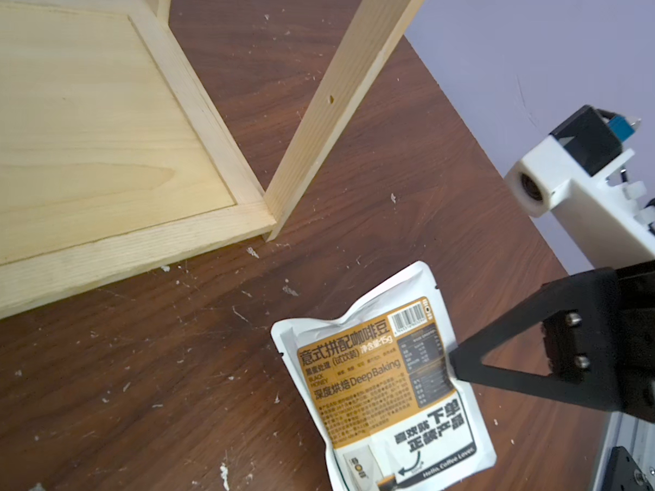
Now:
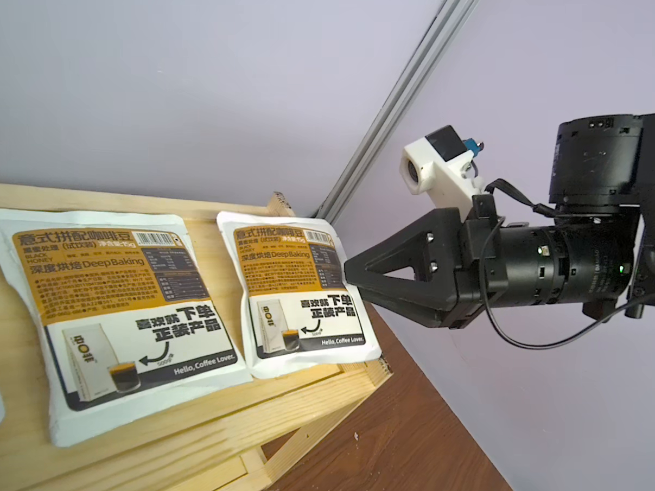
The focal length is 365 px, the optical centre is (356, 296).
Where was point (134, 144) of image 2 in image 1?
out of view
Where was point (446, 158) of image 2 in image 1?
moved
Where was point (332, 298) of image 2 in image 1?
moved
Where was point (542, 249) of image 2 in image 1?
moved
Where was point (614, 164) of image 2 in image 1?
moved
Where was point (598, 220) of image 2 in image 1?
moved
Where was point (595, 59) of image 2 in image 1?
out of view
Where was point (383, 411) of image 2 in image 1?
[429, 177]
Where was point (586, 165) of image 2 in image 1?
moved
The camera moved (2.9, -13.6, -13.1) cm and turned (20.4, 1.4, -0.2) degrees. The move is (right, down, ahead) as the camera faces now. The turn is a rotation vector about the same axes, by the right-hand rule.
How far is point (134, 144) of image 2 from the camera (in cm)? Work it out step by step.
Match in image 1: out of view, so can't triangulate
Estimated depth ≈ 40.9 cm
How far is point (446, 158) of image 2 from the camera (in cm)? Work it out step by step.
Match in image 1: it moved, so can't triangulate
Estimated depth ≈ 27.5 cm
